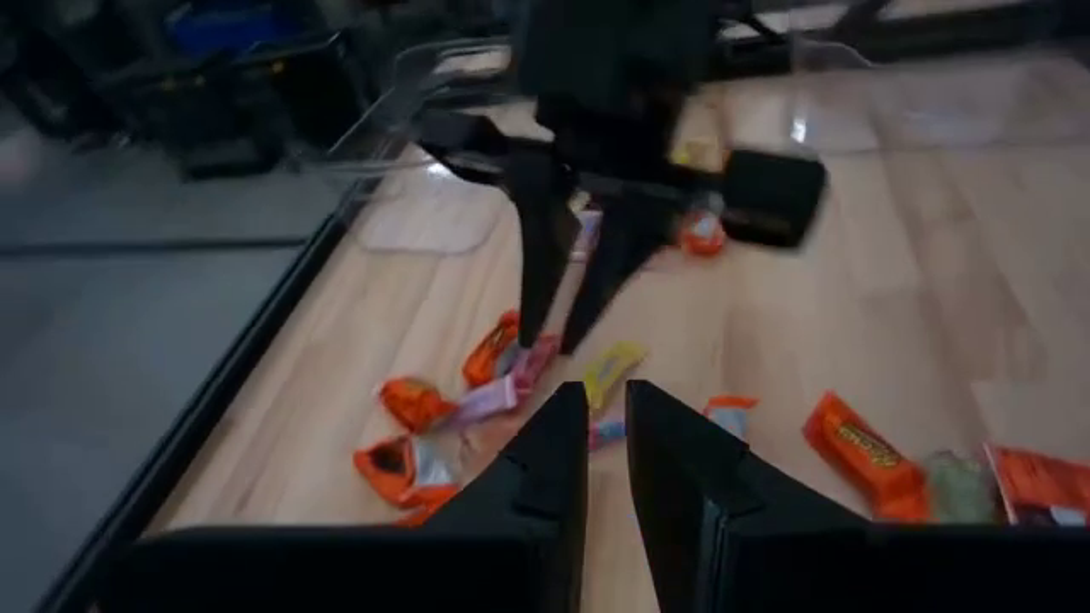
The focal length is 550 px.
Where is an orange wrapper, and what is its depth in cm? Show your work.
Position in the image: (854, 448)
Endpoints: (853, 483), (888, 443)
Size in the image = sqrt((888 - 853)**2 + (483 - 443)**2) = 53 px
True size ~ 2.9 cm
Distance = focal length * true size / size in the image = 550 * 2.9 / 53 = 30.1 cm
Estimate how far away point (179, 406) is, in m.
1.641
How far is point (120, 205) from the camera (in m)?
2.728
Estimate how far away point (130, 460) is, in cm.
153.3
